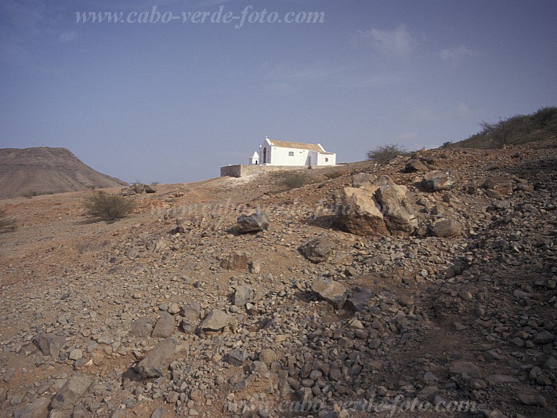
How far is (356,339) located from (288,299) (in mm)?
1305

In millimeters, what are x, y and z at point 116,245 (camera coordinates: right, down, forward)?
(-4045, 917, 7502)

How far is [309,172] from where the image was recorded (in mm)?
24833

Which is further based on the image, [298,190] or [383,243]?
[298,190]

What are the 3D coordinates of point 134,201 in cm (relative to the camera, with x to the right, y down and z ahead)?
(-823, -45, 1719)

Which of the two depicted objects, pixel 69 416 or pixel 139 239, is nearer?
pixel 69 416

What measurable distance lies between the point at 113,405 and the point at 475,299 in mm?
4517

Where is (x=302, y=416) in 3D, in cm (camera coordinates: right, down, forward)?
(24, 202, 296)

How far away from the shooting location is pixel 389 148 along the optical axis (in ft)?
60.8

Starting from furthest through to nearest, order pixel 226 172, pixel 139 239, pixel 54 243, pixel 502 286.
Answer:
1. pixel 226 172
2. pixel 54 243
3. pixel 139 239
4. pixel 502 286

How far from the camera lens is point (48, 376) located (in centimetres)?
374

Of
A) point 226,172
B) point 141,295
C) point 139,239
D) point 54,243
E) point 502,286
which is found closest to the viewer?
point 502,286

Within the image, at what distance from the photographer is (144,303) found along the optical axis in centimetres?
484

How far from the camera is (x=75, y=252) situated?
300 inches

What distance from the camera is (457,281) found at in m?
4.44

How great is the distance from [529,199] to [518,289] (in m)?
3.47

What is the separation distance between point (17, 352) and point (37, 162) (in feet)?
219

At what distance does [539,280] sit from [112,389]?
5439 millimetres

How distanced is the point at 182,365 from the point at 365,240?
3.95 m

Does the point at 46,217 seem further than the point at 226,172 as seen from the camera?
No

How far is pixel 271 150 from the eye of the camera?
108ft

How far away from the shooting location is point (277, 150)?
3319 cm

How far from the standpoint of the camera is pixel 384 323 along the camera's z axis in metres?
3.89
